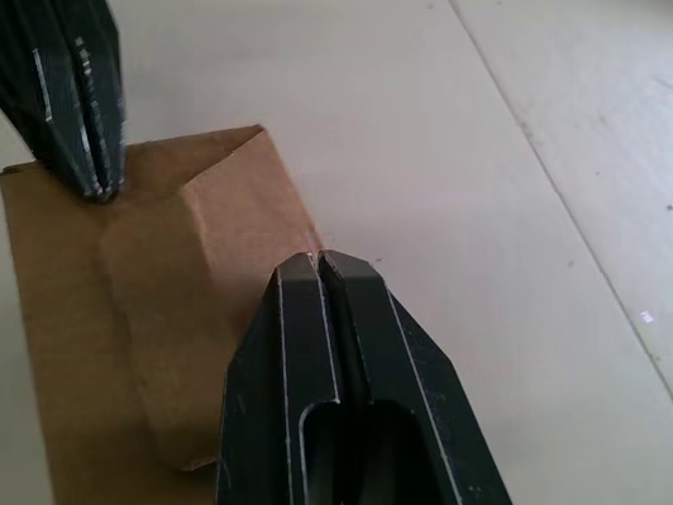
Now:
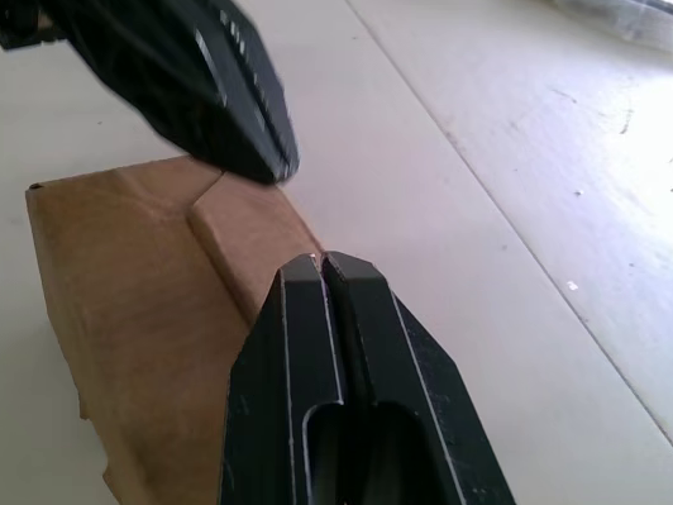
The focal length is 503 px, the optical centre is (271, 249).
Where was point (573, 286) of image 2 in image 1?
[648, 318]
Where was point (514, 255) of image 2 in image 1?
[580, 272]
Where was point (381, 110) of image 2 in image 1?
[449, 91]
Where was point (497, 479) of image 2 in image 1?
on the gripper
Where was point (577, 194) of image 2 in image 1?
[669, 208]
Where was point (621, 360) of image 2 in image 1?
out of view
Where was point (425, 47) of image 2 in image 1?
[511, 21]
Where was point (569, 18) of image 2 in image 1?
out of view
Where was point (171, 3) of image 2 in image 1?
moved
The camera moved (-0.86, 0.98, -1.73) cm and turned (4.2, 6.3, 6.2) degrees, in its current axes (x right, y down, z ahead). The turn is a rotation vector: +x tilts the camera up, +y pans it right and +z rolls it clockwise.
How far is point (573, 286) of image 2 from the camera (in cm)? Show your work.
Same point in image 1: (648, 318)
Lens distortion: too large to triangulate
Depth ≈ 23.3 cm
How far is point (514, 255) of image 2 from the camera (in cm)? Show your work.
Same point in image 1: (580, 272)
Lens distortion: small
Corrected for the turn = (580, 272) rotated by (-4.2, -6.3, -6.2) degrees = (512, 278)
Shift in y = 278 - 255 = 23 px
Pixels from centre = 278 - 249 = 29 px
Depth = (focal length × move down - pixels from centre × move ahead) / shift = (503 × 0.98 - 29 × (-1.73)) / 23 = (492.94 - (-50.17)) / 23 = 543.11 / 23 = 23.6 cm
